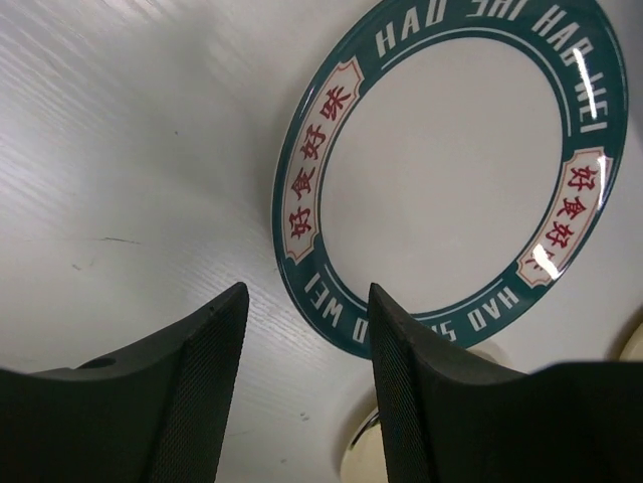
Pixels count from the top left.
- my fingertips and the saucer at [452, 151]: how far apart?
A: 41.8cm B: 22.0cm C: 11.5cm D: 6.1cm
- C
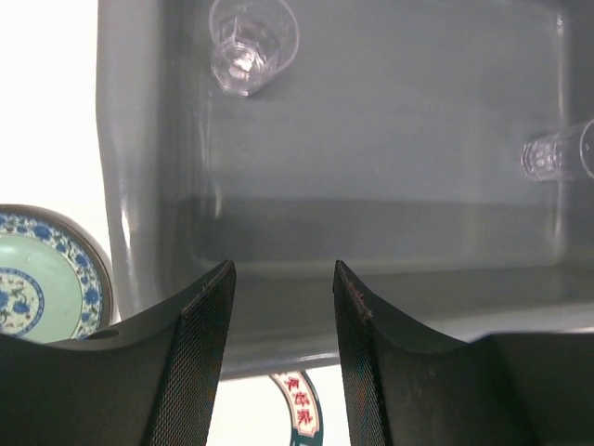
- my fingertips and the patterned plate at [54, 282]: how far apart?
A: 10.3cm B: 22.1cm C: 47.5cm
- B
